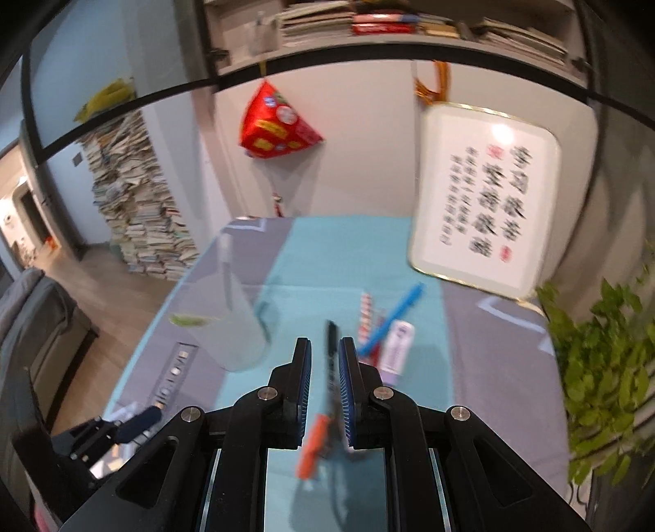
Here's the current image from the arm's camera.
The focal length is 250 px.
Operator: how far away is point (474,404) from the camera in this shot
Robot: 19.9 centimetres or so.
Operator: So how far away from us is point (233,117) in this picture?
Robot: Maybe 54.6 centimetres.
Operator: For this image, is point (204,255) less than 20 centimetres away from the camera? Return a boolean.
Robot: false
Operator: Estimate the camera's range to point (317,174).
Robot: Close to 63.1 centimetres.
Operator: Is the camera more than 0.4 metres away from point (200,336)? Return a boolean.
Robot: false
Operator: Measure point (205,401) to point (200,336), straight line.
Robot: I'd say 9.3 centimetres.
